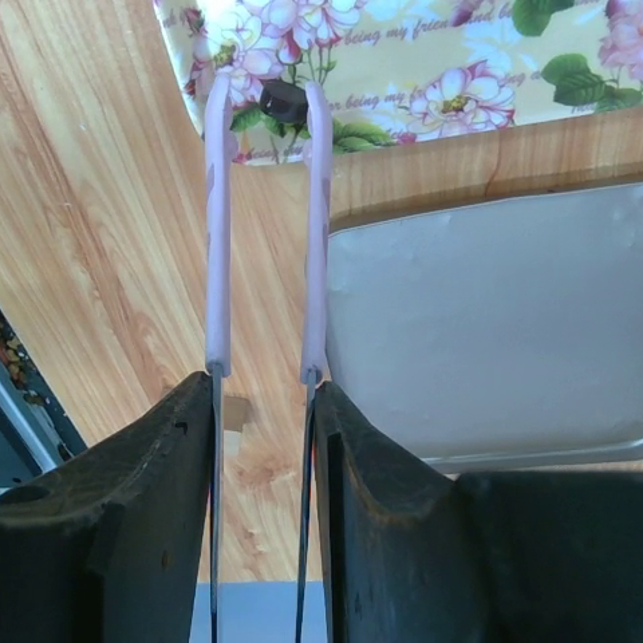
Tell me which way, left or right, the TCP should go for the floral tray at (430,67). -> right
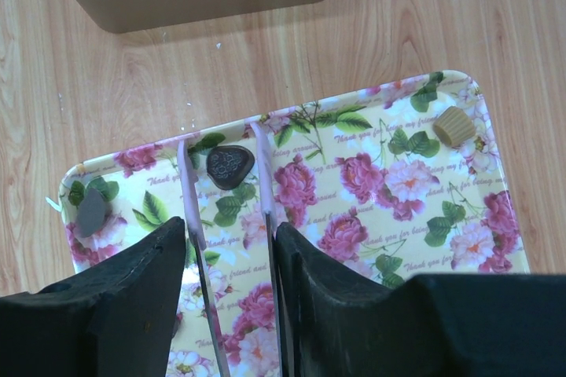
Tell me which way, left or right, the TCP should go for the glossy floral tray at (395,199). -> right
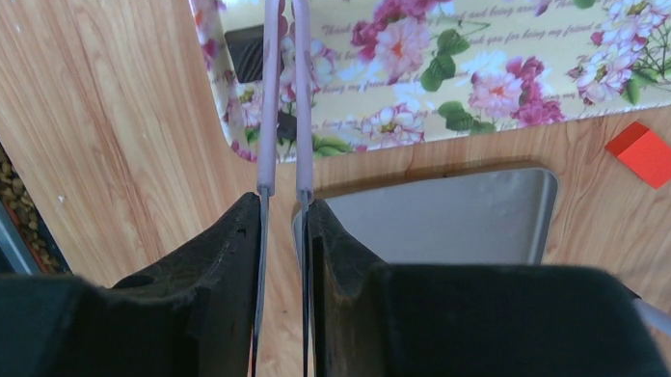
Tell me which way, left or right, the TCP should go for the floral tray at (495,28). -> right
